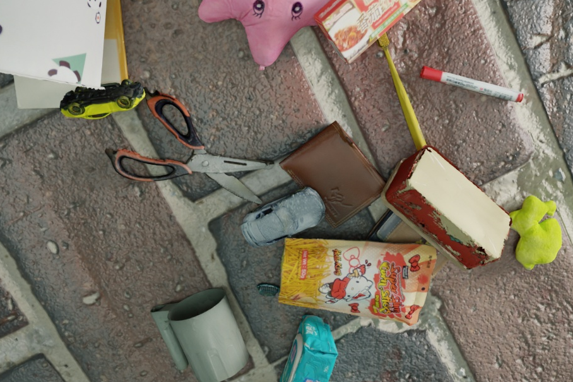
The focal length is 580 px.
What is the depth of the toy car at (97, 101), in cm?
73.7
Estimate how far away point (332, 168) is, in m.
0.780
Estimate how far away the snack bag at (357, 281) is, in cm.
80.0
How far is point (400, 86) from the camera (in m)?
0.777
